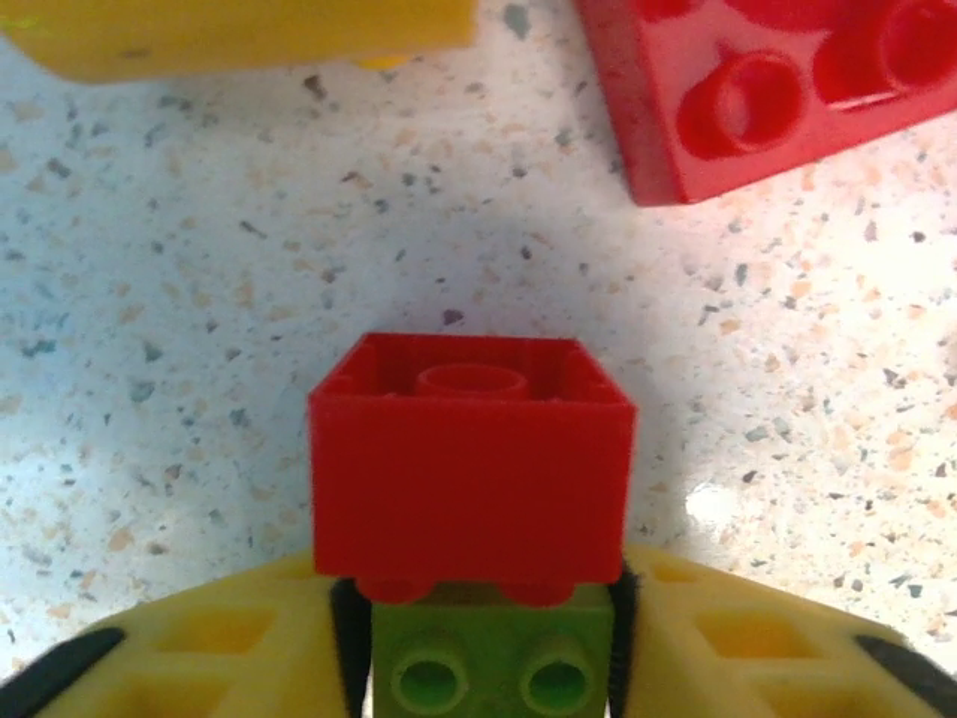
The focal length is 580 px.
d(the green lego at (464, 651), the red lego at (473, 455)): 3.1 cm.
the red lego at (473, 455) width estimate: 3.1 cm.
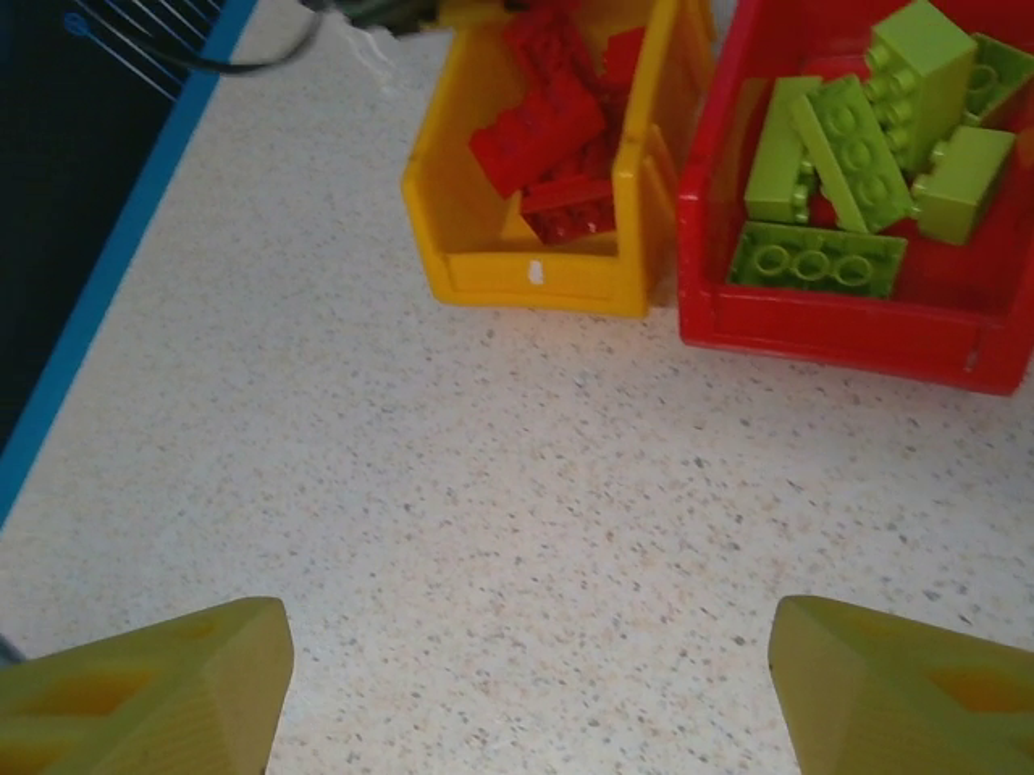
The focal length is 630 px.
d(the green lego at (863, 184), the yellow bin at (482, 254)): 17.0 cm.
